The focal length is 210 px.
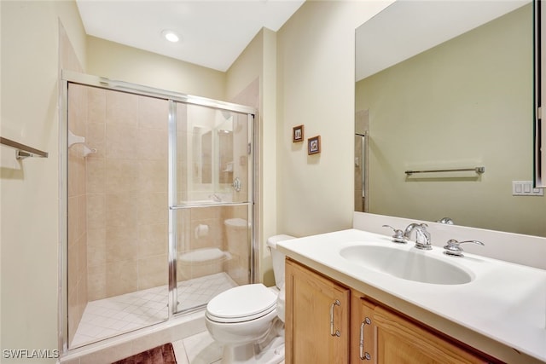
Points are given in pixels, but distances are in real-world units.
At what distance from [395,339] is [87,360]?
181 centimetres

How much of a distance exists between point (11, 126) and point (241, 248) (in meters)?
1.70

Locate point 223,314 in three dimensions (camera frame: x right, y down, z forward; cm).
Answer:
(-29, 77, 124)

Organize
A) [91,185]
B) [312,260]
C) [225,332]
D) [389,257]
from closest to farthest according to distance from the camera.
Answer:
[312,260]
[389,257]
[225,332]
[91,185]

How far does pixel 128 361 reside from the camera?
55.9 inches

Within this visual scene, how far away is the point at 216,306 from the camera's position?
1322 mm

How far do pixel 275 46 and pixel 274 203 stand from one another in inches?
57.7

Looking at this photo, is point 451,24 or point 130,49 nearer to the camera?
point 451,24

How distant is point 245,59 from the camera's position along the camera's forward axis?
2.24 meters

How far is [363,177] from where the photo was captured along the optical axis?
127cm

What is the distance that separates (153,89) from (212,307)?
159 centimetres

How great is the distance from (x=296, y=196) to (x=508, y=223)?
1194 millimetres

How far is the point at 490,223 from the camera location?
81cm

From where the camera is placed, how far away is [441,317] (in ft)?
1.52

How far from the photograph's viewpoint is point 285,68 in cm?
188

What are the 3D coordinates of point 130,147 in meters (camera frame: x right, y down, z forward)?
(-1.46, -0.36, 2.19)

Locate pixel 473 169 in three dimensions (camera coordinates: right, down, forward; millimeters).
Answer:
(811, -52, 866)

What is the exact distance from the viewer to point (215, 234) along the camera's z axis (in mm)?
2117

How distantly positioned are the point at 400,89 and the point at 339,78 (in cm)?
40

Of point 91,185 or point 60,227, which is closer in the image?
point 60,227

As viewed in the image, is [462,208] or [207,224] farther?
[207,224]

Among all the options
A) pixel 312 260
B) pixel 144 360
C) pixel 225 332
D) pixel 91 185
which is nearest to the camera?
pixel 312 260

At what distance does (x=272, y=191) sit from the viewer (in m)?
2.01
